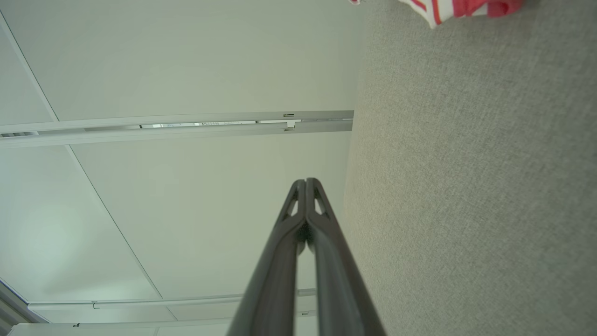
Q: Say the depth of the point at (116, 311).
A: Depth: 47.4 inches.
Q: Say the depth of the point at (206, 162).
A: Depth: 32.4 inches.
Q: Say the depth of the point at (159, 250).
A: Depth: 40.2 inches.
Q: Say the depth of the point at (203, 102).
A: Depth: 29.0 inches.
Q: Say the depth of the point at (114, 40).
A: Depth: 25.1 inches.
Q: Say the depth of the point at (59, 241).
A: Depth: 37.1 inches.
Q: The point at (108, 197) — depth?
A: That's 34.2 inches.
